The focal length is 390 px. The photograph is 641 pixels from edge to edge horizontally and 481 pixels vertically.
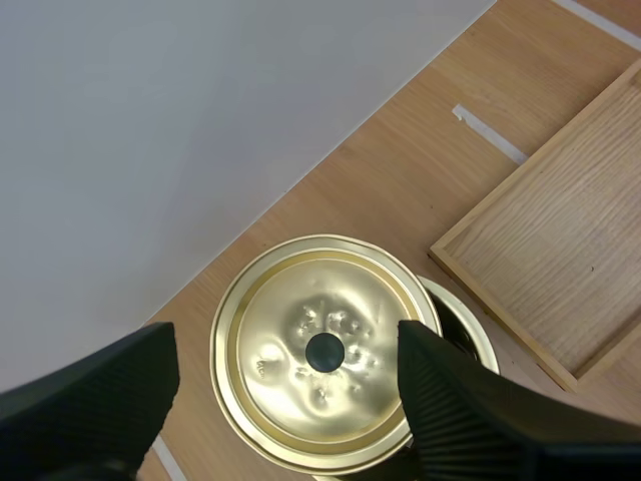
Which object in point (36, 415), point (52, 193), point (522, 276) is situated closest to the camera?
point (36, 415)

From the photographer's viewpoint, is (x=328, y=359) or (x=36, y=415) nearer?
(x=36, y=415)

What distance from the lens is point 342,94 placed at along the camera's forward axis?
35.9 cm

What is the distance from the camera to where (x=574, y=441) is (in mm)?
50

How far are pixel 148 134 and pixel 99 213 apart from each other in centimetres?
6.7

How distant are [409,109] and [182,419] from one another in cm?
38.9

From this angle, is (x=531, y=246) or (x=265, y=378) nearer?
(x=265, y=378)

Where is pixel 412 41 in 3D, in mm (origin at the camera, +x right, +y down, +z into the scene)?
(83, -185, 372)

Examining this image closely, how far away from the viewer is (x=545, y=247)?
0.343 meters

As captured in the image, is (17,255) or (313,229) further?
(313,229)

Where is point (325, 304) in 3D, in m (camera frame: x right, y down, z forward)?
(0.000, 0.052, 0.294)

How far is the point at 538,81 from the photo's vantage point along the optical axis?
0.391 metres

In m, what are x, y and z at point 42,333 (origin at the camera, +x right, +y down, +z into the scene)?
(-0.228, 0.079, 0.312)

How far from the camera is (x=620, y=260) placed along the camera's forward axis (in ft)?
1.077

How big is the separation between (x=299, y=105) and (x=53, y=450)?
301 millimetres

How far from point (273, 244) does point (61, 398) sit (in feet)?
1.117

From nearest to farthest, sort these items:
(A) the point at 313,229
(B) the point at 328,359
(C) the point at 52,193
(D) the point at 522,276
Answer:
1. (C) the point at 52,193
2. (B) the point at 328,359
3. (D) the point at 522,276
4. (A) the point at 313,229

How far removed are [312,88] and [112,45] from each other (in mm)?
166

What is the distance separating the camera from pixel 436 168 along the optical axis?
0.391m

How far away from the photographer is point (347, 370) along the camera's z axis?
0.928 feet

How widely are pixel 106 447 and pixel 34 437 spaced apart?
0.021 metres

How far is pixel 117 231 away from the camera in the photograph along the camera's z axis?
0.942ft

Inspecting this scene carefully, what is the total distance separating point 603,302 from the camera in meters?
0.323
